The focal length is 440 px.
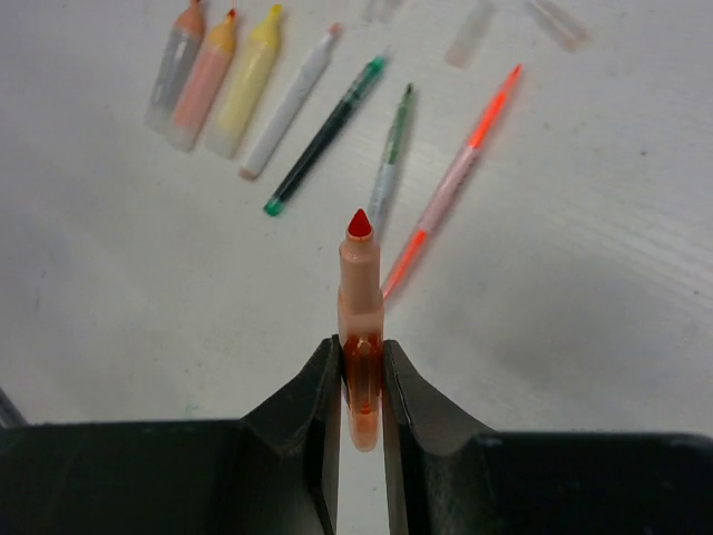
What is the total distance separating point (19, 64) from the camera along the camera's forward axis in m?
0.437

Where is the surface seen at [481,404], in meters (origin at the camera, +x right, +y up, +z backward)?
(0.060, -0.067, -0.226)

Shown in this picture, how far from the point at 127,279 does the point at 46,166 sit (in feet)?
0.539

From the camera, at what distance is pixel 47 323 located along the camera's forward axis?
41.7cm

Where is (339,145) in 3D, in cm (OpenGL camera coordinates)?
(-1.6, 7.8, -26.4)

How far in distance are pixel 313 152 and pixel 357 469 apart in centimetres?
19.3

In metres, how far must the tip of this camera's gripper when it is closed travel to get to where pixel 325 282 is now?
0.123

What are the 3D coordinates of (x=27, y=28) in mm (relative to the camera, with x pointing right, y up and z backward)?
(-335, 243, -430)

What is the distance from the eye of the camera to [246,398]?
0.985ft

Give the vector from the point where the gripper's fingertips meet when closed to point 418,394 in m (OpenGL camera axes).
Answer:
(0.012, -0.007, 0.058)

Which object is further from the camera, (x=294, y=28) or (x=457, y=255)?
(x=294, y=28)

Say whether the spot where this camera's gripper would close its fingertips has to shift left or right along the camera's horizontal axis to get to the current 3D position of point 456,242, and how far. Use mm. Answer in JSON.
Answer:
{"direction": "right", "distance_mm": 49}

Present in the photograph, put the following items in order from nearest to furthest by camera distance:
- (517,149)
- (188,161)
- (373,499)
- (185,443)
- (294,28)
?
(185,443)
(517,149)
(373,499)
(294,28)
(188,161)

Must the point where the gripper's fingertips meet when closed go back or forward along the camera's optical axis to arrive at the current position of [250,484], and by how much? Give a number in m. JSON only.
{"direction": "back", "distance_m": 0.109}

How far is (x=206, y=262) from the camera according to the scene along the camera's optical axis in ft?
1.039

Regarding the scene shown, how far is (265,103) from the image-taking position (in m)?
0.290

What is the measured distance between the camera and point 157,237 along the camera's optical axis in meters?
0.342

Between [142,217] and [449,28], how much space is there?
26.8cm

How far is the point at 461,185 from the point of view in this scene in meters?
0.229

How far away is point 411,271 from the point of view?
243mm

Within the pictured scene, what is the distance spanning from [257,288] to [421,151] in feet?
0.458

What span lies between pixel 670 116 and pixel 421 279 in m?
0.135

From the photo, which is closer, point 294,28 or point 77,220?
point 294,28

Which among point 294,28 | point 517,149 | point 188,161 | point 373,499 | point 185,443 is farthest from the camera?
point 188,161

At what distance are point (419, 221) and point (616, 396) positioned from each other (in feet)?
0.417

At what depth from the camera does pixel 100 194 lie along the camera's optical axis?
37.6 cm
